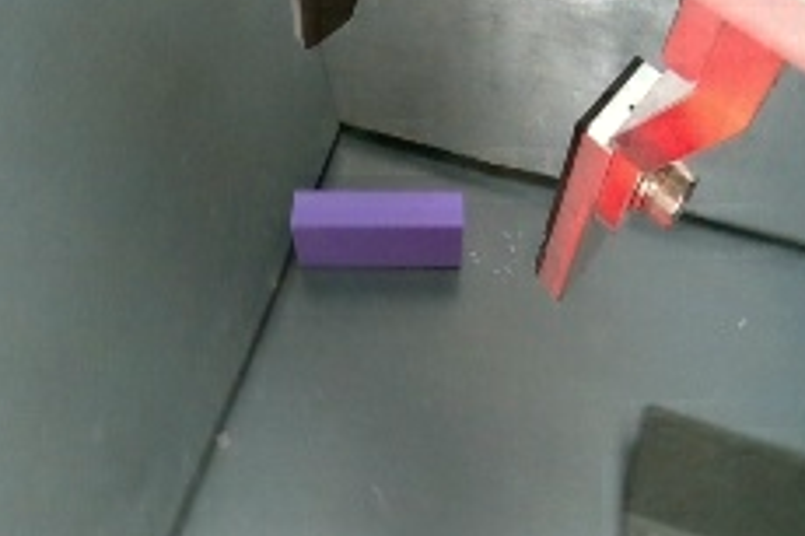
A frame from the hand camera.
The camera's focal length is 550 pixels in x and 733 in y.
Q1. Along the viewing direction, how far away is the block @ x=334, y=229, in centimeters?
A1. 31.8 centimeters

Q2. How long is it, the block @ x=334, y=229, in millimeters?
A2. 99 millimeters

